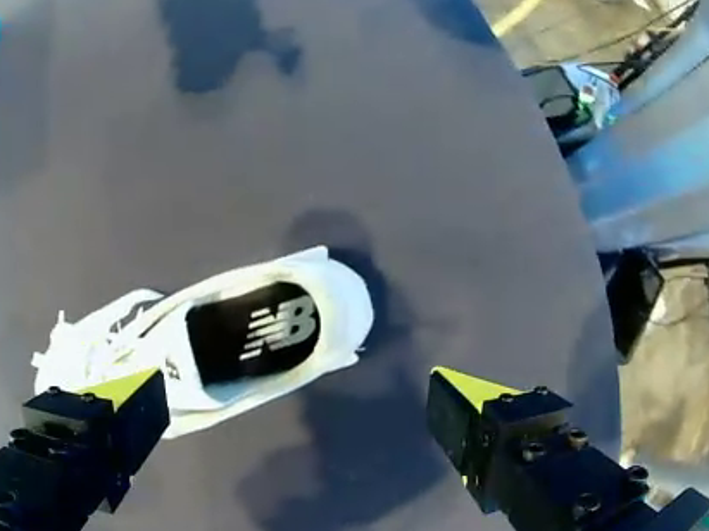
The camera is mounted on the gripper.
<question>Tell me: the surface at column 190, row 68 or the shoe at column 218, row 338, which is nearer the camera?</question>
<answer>the shoe at column 218, row 338</answer>
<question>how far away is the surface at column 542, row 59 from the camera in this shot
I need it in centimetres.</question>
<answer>118.8 centimetres</answer>
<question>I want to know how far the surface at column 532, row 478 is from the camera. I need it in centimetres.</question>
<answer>5.6 centimetres</answer>
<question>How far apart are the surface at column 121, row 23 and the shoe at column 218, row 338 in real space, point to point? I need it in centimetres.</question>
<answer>37.5 centimetres</answer>
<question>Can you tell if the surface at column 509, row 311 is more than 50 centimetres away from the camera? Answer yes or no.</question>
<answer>no</answer>
